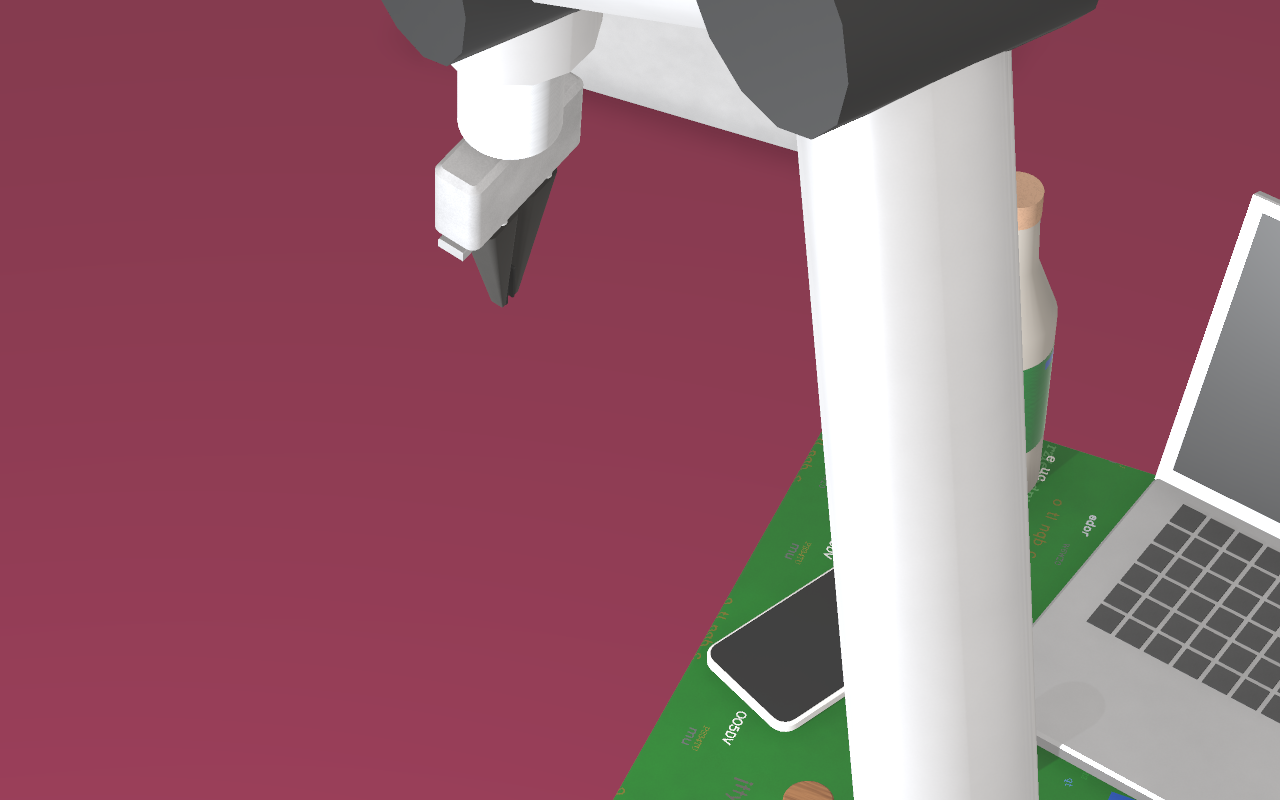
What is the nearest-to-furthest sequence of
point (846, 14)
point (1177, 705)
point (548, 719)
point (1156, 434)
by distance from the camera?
point (846, 14) < point (1177, 705) < point (548, 719) < point (1156, 434)

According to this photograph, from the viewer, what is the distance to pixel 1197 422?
193.5 cm

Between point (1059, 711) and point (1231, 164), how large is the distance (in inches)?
53.69

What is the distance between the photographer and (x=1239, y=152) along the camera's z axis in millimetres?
3114

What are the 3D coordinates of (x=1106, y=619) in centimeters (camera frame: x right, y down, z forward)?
(27.0, 12.7, 188.4)

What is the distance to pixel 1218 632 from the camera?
1878mm

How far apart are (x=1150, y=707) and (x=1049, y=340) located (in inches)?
8.58

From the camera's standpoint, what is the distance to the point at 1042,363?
6.190 ft

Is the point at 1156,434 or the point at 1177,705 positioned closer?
the point at 1177,705

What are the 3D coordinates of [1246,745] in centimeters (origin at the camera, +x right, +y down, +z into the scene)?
(33.9, 19.3, 182.2)

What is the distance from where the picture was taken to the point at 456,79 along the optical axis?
320.0cm

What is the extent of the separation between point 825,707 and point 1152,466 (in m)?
1.047

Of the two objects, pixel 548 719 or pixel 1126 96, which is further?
pixel 1126 96

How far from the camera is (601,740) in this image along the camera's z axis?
103.95 inches

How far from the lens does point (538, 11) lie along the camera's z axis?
1305mm

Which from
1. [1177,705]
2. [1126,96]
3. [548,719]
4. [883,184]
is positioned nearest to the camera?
[883,184]

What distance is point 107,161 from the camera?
3.124 m

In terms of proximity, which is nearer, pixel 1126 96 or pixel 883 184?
pixel 883 184

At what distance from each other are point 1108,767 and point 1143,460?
105.7 cm

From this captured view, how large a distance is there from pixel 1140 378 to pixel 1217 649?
1.062 m

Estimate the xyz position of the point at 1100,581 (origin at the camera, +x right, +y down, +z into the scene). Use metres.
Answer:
(0.269, 0.106, 1.905)

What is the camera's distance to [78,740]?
8.684ft

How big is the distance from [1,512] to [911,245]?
71.59 inches
